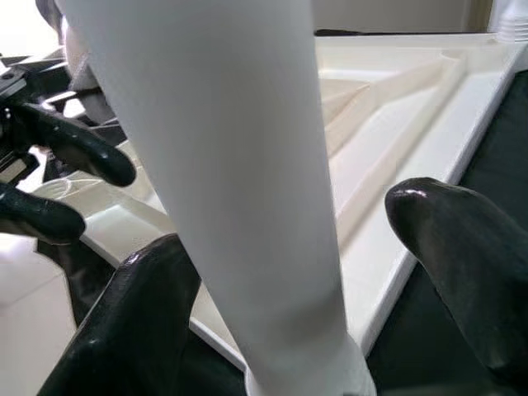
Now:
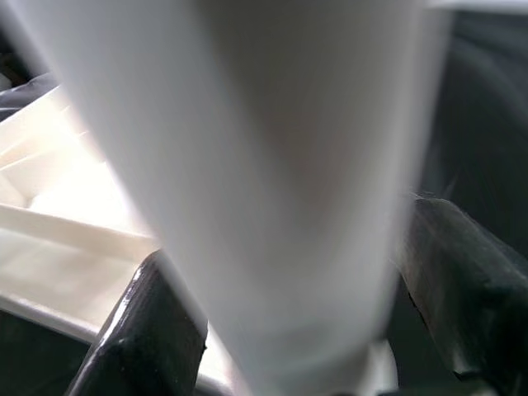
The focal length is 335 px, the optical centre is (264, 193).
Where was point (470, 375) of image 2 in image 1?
on the gripper
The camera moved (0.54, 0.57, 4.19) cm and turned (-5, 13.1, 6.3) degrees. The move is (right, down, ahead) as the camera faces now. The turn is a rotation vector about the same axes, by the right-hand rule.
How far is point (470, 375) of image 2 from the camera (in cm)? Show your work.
Match in image 1: it moves with the camera, so can't triangulate
Depth ≈ 6.1 cm
